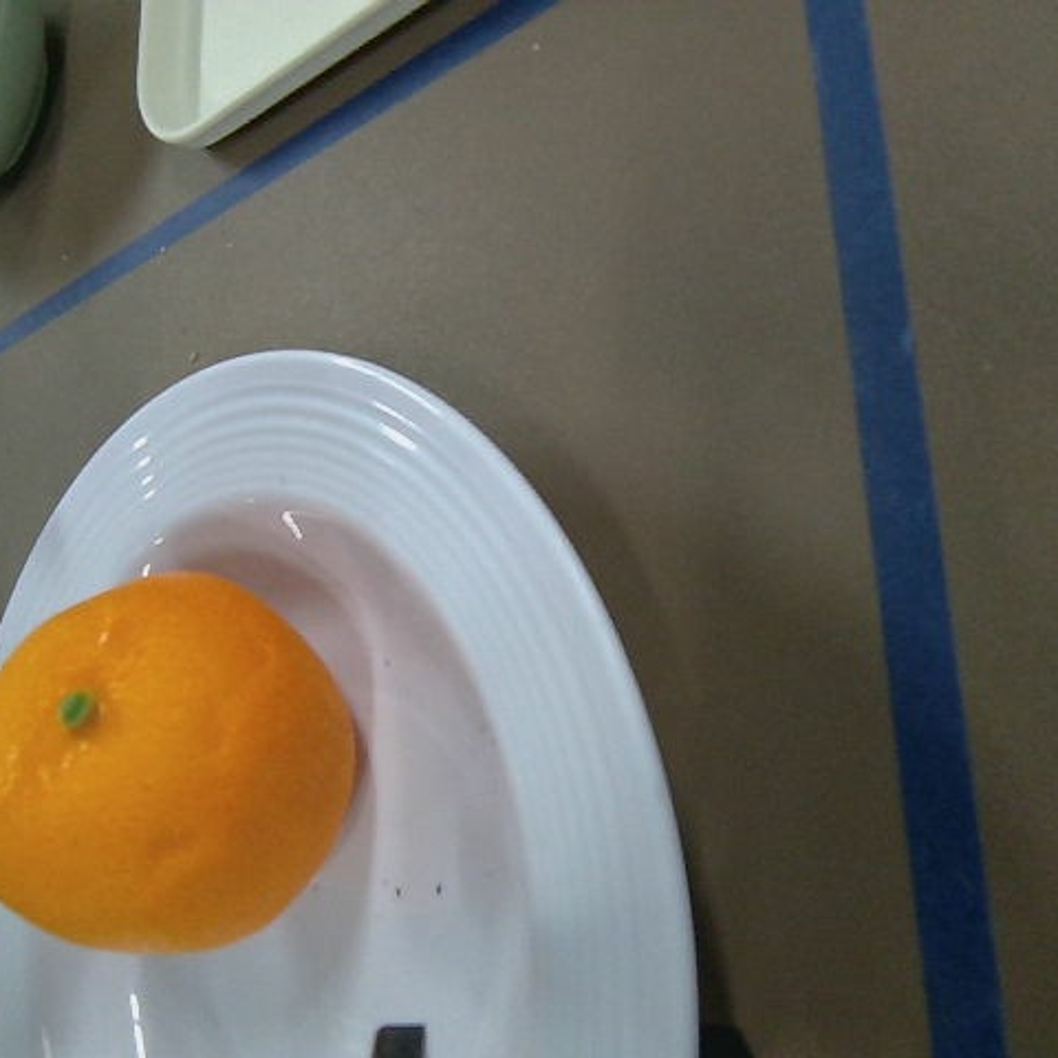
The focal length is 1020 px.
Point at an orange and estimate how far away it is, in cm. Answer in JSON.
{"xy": [159, 772], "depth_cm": 17.7}
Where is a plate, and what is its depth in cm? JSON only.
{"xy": [497, 904], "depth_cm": 18.7}
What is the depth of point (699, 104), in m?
0.19
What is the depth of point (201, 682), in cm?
18.4
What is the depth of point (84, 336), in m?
0.34
